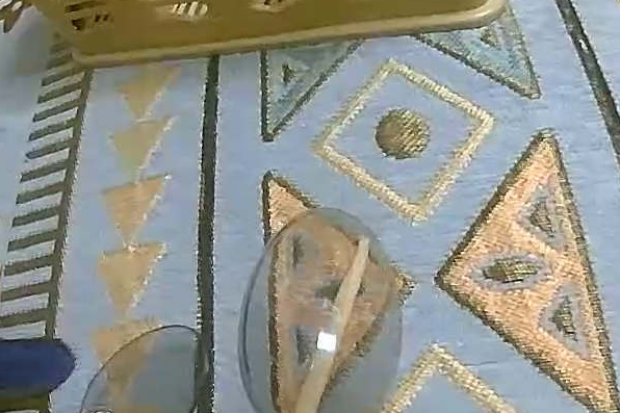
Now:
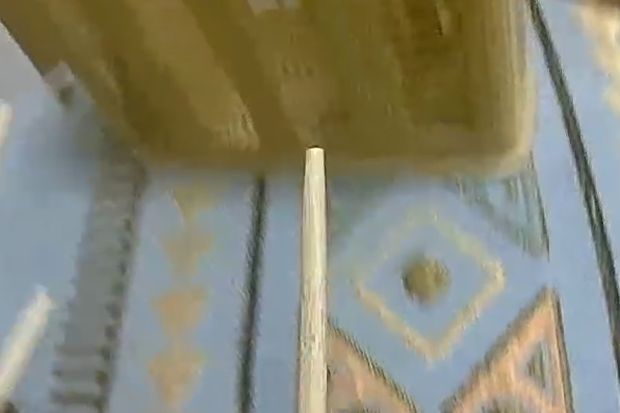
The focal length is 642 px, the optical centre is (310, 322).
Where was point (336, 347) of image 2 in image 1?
[305, 221]
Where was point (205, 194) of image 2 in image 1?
[154, 82]
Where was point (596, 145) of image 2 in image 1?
out of view
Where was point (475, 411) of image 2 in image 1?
[474, 271]
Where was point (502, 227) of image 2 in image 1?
[485, 72]
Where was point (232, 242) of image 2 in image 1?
[184, 126]
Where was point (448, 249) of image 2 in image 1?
[425, 99]
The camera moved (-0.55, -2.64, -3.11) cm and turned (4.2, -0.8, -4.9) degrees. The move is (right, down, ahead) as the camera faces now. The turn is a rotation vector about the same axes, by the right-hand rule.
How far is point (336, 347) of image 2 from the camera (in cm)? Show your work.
Same point in image 1: (305, 221)
Lens distortion: small
Without the rotation = (305, 221) rotated by (-4.2, 0.8, 4.9) degrees = (321, 269)
Disparity in y = 269 - 347 = -78 px
Pixels from centre = 269 - 322 = -53 px
Depth = (focal length × move down - pixels from centre × move ahead) / disparity = (642 × (-2.64) - (-53) × (-3.11)) / (-78) = (-1694.88 - 164.83) / (-78) = -1859.71 / (-78) = 23.8 cm
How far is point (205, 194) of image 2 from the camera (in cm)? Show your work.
Same point in image 1: (154, 82)
Lens distortion: too large to triangulate
Estimated depth ≈ 28.1 cm
